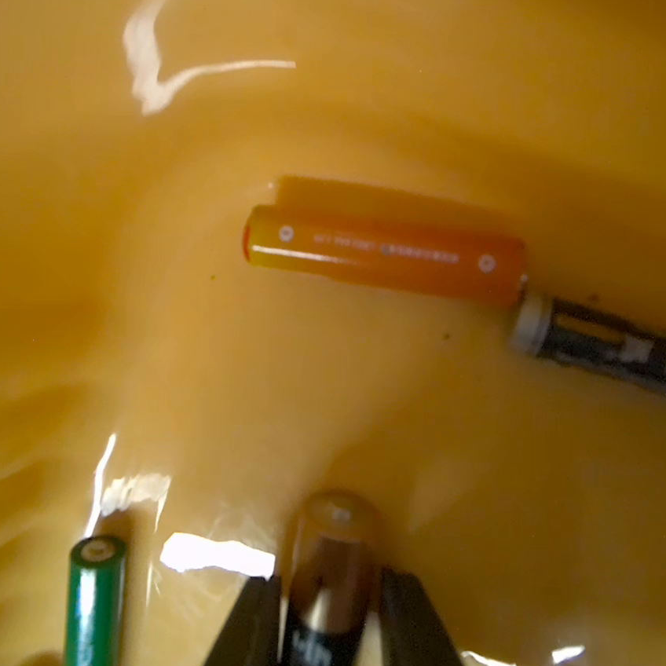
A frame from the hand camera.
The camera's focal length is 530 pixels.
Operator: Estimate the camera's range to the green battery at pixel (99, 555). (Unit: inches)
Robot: It's roughly 4.0 inches from the lens.
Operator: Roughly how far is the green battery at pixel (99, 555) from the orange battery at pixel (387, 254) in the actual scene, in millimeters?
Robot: Around 77 millimeters, point to point.
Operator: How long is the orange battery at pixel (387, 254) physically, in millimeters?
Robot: Probably 43 millimeters.
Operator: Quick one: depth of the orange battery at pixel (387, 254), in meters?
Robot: Estimated at 0.082 meters.
